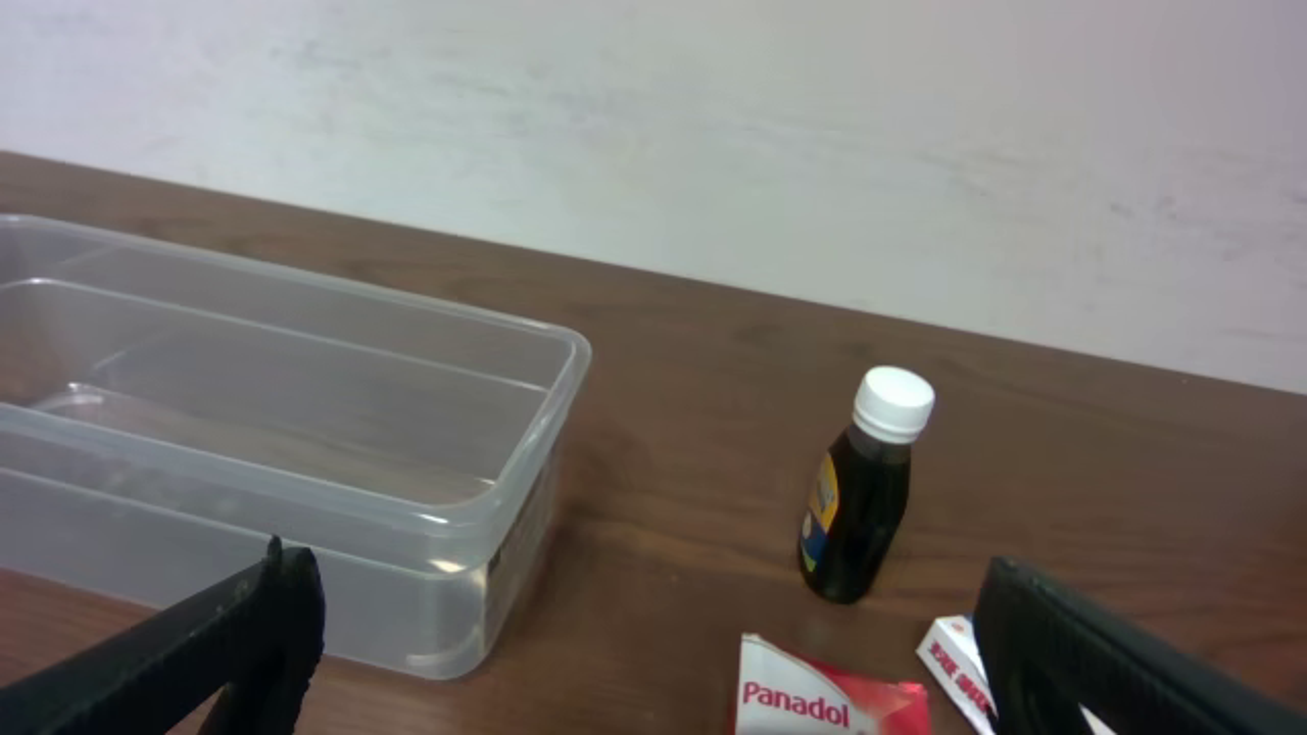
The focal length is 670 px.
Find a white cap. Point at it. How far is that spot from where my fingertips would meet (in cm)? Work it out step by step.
Where the fingertips would meet: at (646, 608), depth ≈ 9.5 cm
White cap: at (895, 397), depth ≈ 27.0 cm
Forward = object depth − fingertip depth = 27.0 − 9.5 = 17.5 cm
Right of the fingertips ≈ 10.1 cm
Down from the fingertips ≈ -2.2 cm
Straight-line distance = √(forward² + right² + down²) = √(17.5² + 10.1² + (-2.2)²) = 20.3 cm
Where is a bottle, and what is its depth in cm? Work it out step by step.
Location: (860, 491)
Edges: (819, 468), (908, 499)
Size in the image = √((908 − 819)² + (499 − 468)²) = 94 px
Actual size ≈ 4.0 cm
Distance = focal length × actual size / size in the image = 670 × 4.0 / 94 = 28.5 cm
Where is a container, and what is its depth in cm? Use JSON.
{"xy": [248, 399], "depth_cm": 35.1}
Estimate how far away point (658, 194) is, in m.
0.576
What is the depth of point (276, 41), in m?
0.559
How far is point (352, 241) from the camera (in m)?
0.603
